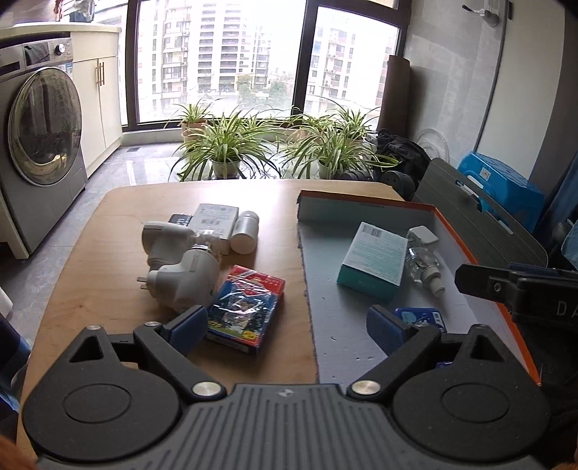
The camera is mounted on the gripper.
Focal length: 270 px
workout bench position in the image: workout bench not visible
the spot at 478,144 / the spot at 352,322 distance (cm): 130.1
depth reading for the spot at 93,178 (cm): 118.8
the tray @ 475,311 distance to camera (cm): 28.0
